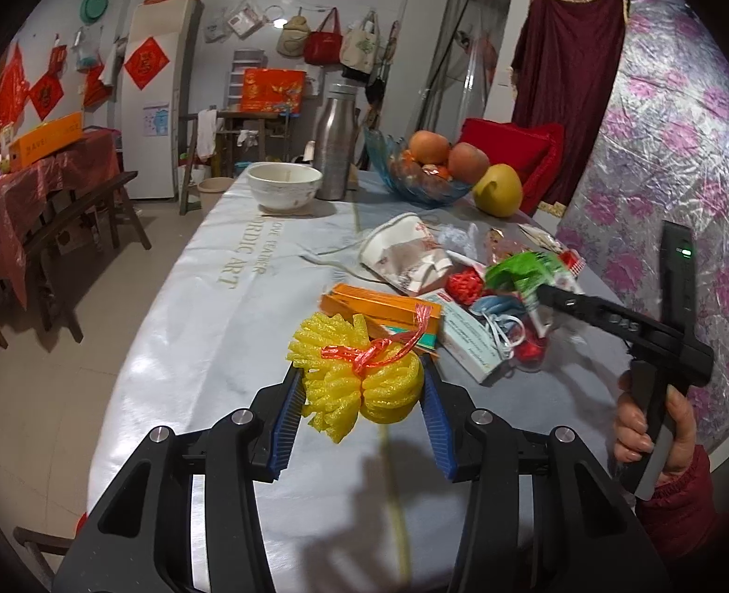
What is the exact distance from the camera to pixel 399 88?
1.77 m

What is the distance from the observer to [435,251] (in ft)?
1.00

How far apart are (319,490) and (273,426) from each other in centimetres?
9.7

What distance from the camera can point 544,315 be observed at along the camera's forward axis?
0.22 m

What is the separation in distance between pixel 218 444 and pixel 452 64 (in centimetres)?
265.9

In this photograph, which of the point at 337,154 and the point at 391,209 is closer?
the point at 337,154

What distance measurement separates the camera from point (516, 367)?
24.6 centimetres

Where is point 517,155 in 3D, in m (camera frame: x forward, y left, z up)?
(0.862, -0.565, 0.515)

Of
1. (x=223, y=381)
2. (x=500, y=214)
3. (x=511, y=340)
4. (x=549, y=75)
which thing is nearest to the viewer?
(x=223, y=381)

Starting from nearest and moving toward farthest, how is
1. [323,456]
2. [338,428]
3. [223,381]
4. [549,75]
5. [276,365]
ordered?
[338,428] < [323,456] < [223,381] < [276,365] < [549,75]

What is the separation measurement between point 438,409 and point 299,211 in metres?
0.39

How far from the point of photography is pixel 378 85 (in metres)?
1.80

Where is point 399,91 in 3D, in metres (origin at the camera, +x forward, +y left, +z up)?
(1.784, -0.266, 1.556)

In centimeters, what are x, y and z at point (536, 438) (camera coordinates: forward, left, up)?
(7.0, -5.3, -4.4)

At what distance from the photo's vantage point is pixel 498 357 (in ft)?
0.75

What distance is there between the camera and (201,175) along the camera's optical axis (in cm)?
167.8

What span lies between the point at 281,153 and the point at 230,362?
2.12 metres

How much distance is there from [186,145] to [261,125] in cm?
80.7

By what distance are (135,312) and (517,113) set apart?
187.1 centimetres

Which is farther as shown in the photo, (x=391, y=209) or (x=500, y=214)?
(x=500, y=214)

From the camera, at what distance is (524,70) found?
2.510 ft

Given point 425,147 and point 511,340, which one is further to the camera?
point 425,147

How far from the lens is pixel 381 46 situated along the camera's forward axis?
1.60 metres
